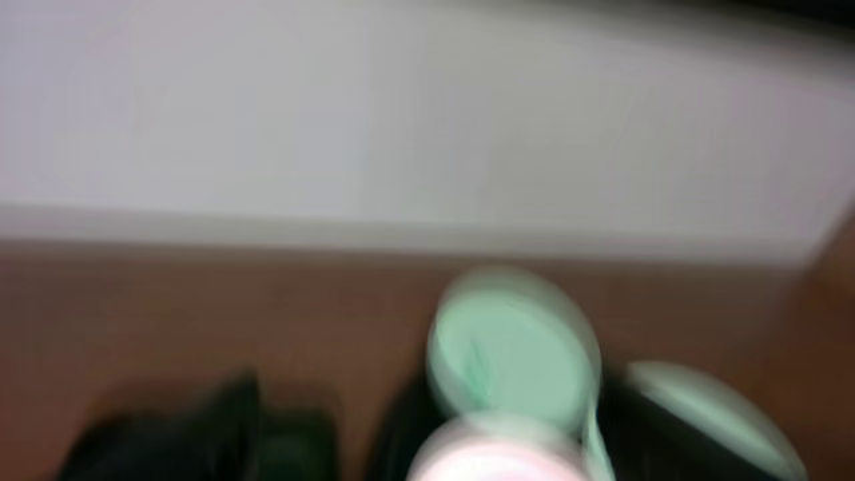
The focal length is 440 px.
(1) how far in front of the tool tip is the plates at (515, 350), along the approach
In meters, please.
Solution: Approximately 0.303 m.
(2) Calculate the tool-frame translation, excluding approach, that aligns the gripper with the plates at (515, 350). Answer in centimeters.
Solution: Move the gripper 9.3 cm right and 24.4 cm down.
